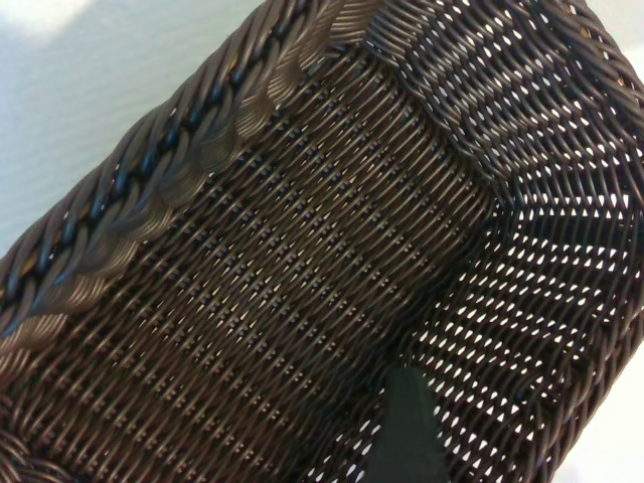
Quick one: depth of point <289, 269>? (Unit: millimetres) Number only.
297
Quick one: depth of point <53, 415>? (Unit: millimetres) Number only.
261
Quick one: depth of point <256, 192>? (Unit: millimetres) Number only.
286
